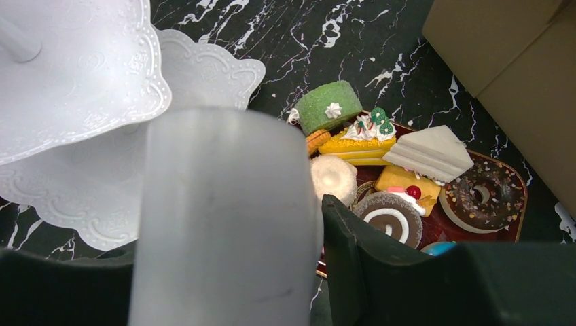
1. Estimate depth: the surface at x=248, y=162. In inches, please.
Close to 3 inches.
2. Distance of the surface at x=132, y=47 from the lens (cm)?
Roughly 20 centimetres.
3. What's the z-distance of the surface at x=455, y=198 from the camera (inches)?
I'd estimate 10 inches.
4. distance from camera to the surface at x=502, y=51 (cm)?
It's about 26 centimetres away.
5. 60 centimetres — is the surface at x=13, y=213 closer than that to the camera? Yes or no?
Yes.
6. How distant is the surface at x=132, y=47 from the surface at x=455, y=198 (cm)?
They're about 29 centimetres apart.
